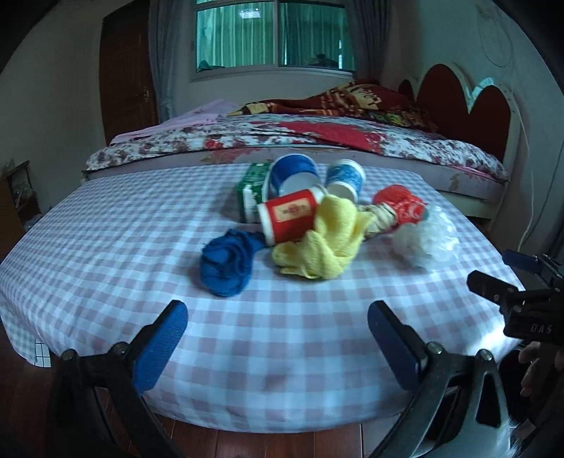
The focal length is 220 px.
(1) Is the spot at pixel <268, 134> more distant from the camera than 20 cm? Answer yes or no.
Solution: yes
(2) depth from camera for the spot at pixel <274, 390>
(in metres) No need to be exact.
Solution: 0.13 m
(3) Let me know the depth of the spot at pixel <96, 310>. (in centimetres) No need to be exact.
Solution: 17 cm
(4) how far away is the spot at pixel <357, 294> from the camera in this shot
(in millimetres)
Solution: 198 mm
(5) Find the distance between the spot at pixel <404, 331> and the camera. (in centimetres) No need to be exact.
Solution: 7 cm
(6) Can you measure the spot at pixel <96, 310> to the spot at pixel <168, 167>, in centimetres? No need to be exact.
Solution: 55 cm
